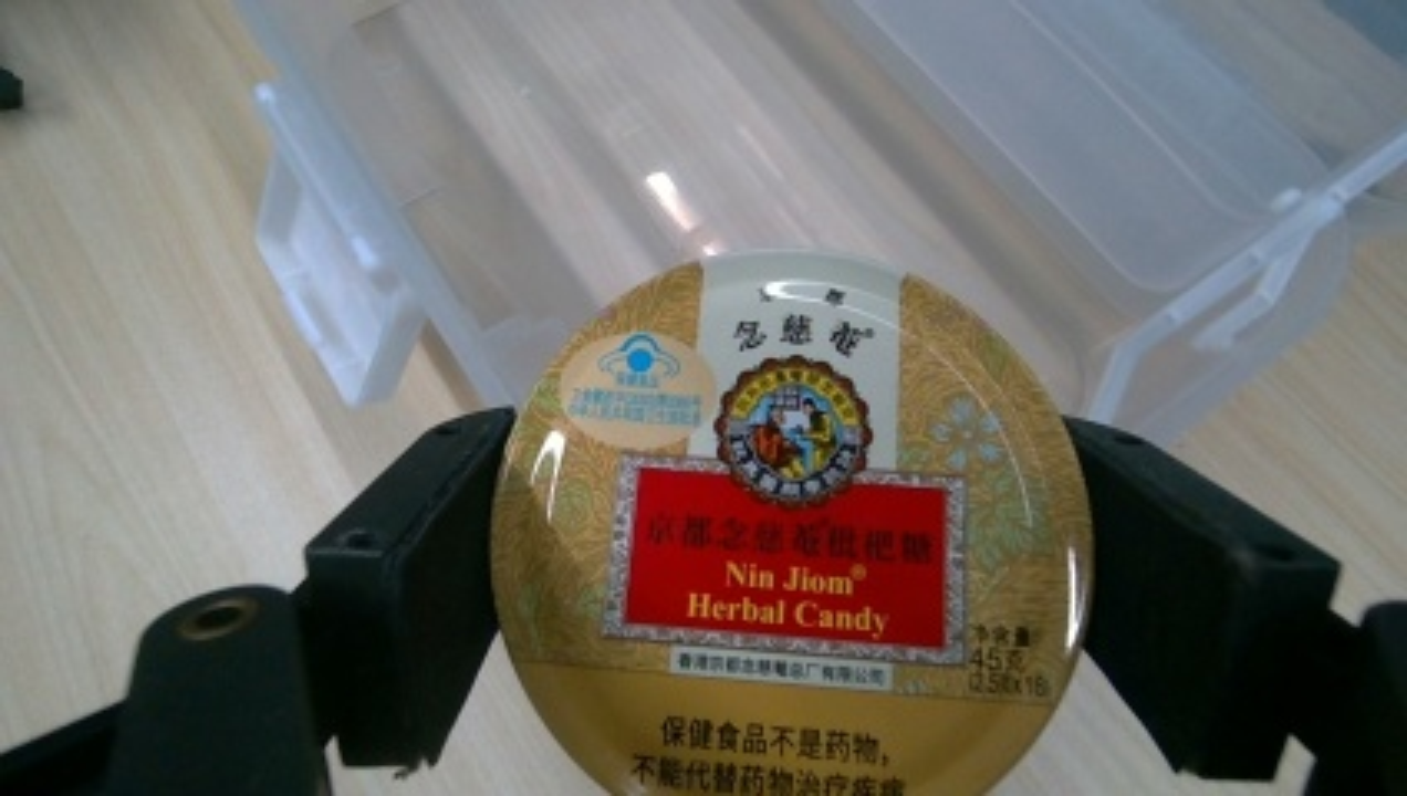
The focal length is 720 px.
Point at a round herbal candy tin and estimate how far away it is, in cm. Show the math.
Position in the image: (794, 512)
Opposite edges: (496, 519), (1090, 527)
Apparent span = sqrt((1090 - 496)^2 + (527 - 519)^2) = 594 px
Actual span ≈ 6.4 cm
Distance from the camera = focal length * actual span / apparent span = 720 * 6.4 / 594 = 7.8 cm
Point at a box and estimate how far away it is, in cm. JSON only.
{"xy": [1116, 160], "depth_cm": 29.6}
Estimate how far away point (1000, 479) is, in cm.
7.7
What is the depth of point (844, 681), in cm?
7.3
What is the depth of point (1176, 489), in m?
0.075
